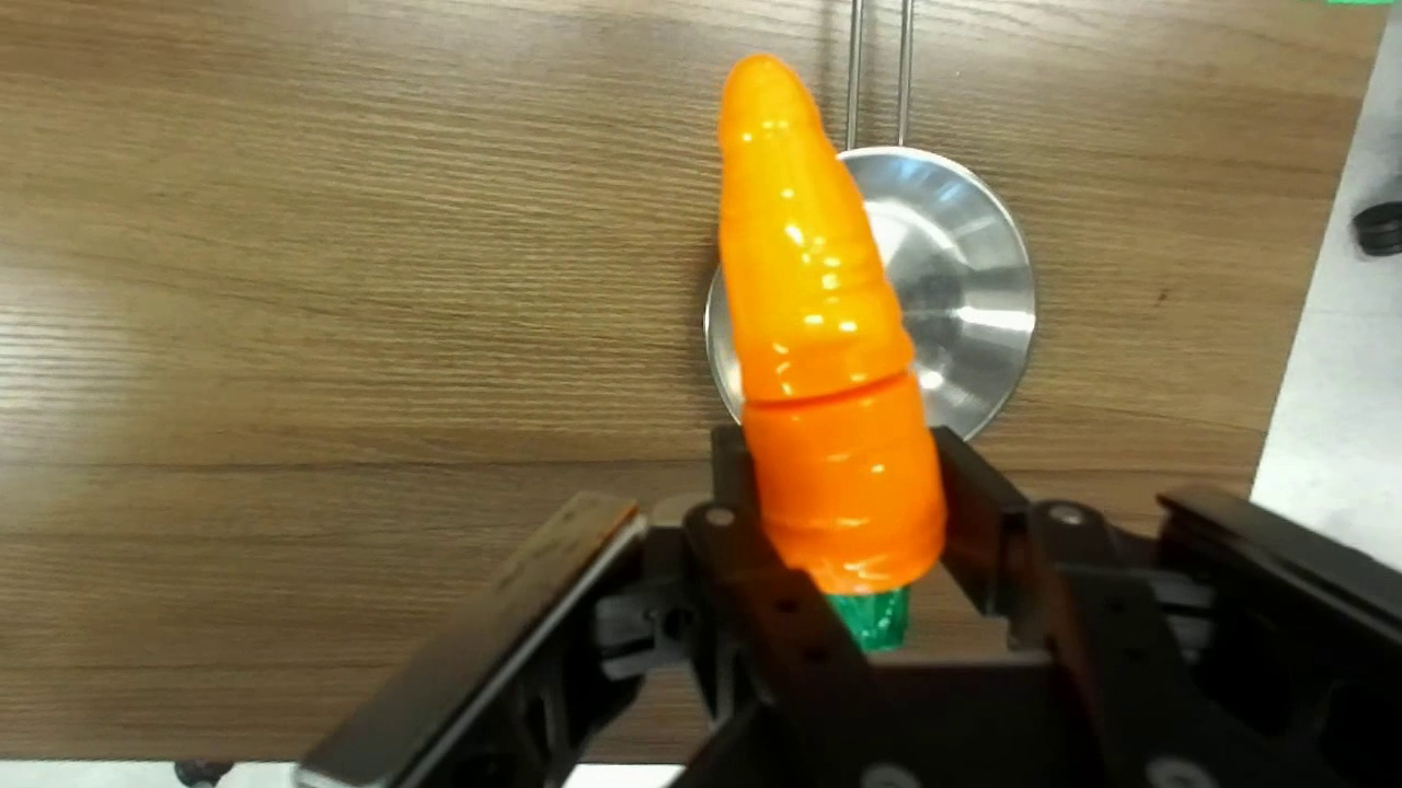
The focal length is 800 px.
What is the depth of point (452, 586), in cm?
37.4
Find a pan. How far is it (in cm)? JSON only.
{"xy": [969, 296], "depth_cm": 35.3}
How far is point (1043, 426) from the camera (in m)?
0.38
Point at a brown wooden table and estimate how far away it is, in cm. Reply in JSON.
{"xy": [330, 329], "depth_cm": 33.6}
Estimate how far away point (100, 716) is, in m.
0.38
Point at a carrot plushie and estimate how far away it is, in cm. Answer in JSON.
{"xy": [827, 329], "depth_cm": 14.1}
